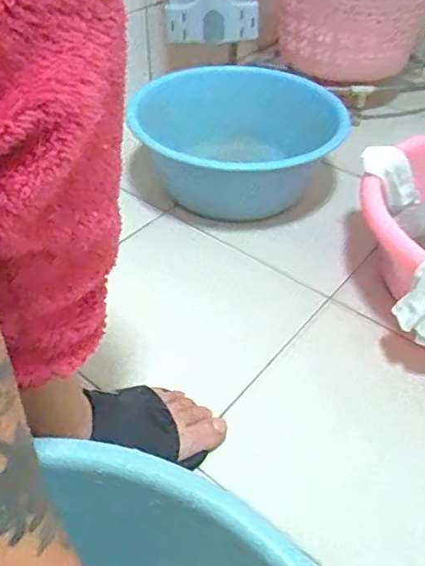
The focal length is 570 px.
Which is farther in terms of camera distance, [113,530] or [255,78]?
[255,78]

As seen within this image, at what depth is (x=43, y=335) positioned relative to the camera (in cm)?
38.5

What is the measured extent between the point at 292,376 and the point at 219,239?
24.0 cm

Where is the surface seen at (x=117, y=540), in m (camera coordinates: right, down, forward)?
(-0.071, 0.191, 0.444)

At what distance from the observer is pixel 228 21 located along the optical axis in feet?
3.216

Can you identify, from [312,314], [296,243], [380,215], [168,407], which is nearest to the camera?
[168,407]

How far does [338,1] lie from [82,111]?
2.595 feet

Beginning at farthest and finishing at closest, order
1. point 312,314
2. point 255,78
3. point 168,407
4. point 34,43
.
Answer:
point 255,78 > point 312,314 > point 168,407 > point 34,43

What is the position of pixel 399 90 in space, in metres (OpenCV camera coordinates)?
(0.364, -0.375, 1.076)

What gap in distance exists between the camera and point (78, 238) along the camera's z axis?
345 millimetres

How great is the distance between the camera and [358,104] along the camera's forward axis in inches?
40.90

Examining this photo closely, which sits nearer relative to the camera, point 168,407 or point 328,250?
point 168,407

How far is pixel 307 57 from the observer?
998mm

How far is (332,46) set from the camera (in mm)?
974

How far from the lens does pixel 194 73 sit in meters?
0.926

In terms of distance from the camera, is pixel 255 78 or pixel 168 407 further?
pixel 255 78

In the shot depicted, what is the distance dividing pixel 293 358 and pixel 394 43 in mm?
637

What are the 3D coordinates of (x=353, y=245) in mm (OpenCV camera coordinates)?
(198, -54, 800)

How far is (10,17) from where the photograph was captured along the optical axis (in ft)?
0.833

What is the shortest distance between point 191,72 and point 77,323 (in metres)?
0.650

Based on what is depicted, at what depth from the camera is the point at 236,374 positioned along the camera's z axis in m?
0.714

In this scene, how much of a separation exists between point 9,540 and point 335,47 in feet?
3.060

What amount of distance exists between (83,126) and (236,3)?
0.780 metres
